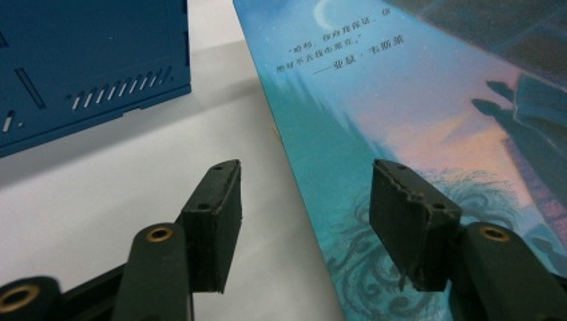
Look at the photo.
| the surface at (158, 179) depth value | 16.2 cm |
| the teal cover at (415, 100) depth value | 14.9 cm |
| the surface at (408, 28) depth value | 15.2 cm |
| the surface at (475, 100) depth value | 14.0 cm |
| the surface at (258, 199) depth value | 16.9 cm |
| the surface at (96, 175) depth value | 15.5 cm |
